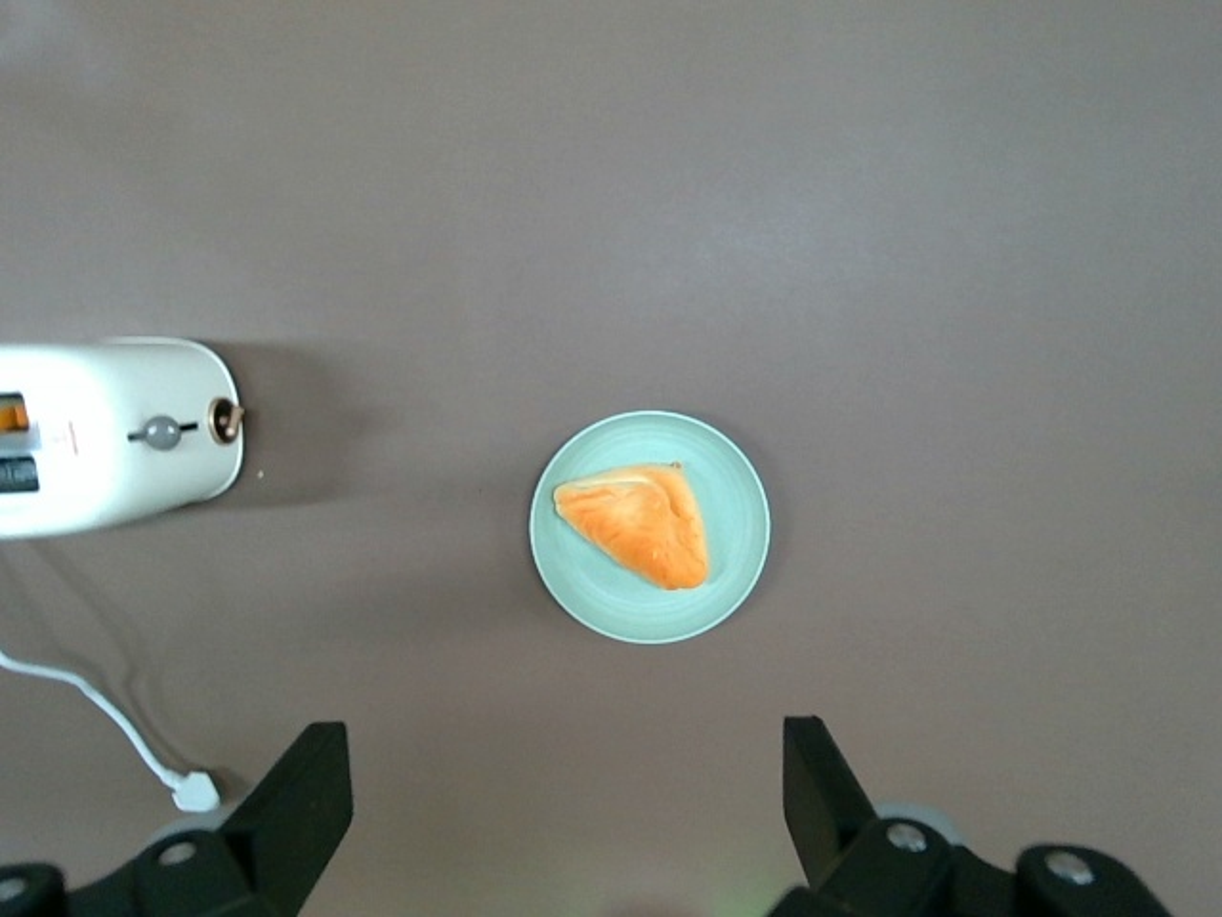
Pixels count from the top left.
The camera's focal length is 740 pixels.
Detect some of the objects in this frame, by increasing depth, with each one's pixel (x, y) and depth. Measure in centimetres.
orange pastry: [648, 518]; 59.0 cm
light green plate: [613, 602]; 63.9 cm
white power plug: [197, 791]; 67.7 cm

